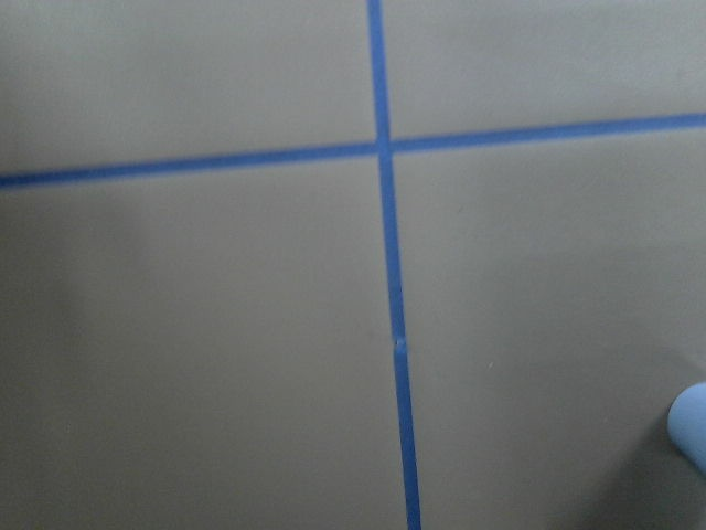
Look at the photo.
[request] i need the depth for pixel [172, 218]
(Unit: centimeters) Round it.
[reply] 35 cm
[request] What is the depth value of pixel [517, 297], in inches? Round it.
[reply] 14 in
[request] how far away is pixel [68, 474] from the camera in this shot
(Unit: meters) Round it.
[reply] 0.36 m
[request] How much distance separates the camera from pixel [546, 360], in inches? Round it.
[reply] 14 in
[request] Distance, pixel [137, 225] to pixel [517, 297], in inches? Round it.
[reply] 11 in
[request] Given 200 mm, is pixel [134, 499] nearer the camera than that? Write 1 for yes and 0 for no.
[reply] 0
